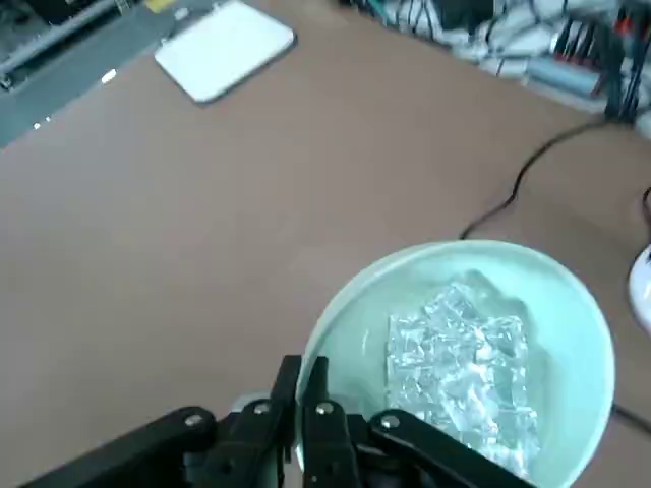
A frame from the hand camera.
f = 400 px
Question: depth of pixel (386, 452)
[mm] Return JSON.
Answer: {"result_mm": 100}

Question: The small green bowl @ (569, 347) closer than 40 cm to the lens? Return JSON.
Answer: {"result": true}

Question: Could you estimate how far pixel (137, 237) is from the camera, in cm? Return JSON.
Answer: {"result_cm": 60.5}

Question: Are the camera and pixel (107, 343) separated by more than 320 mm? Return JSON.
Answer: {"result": true}

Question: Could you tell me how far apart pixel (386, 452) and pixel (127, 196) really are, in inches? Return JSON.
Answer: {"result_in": 26.9}

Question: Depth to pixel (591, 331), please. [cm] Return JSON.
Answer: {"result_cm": 16.5}

